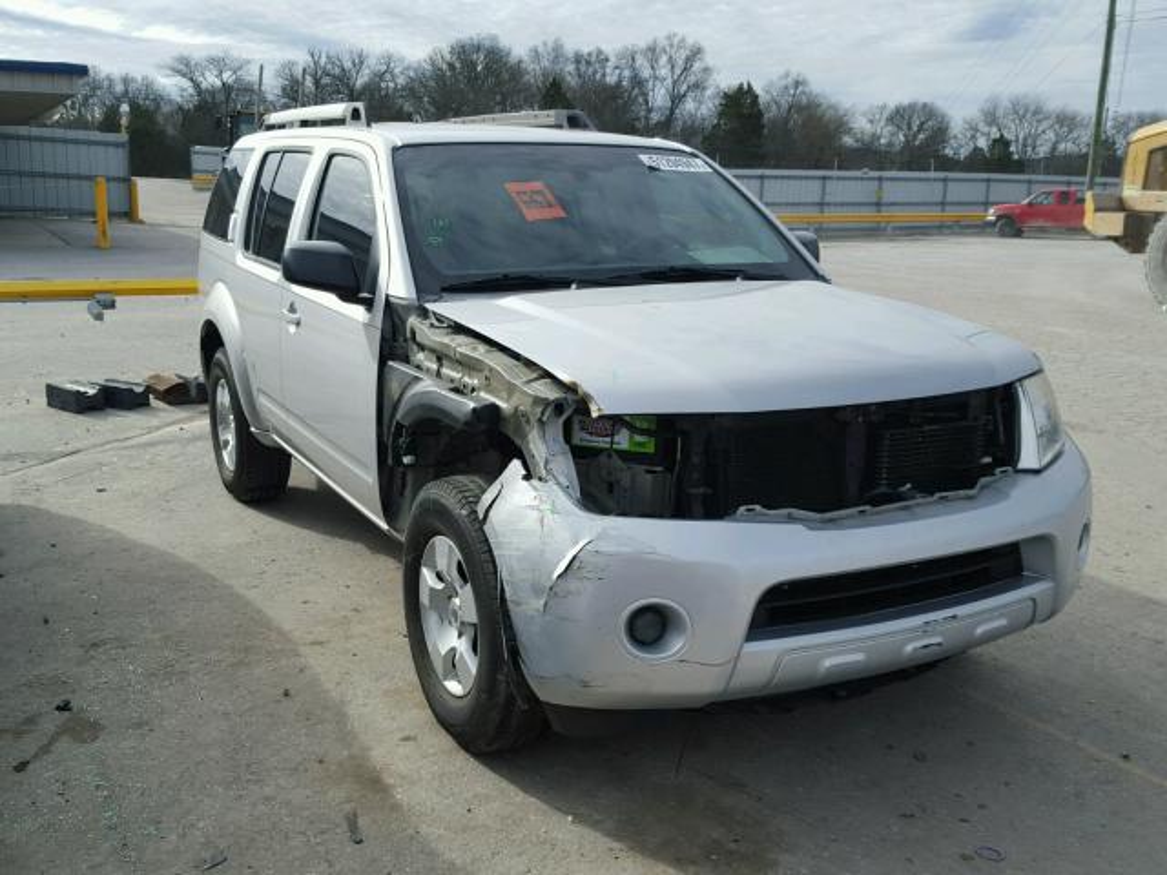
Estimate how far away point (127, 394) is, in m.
8.492
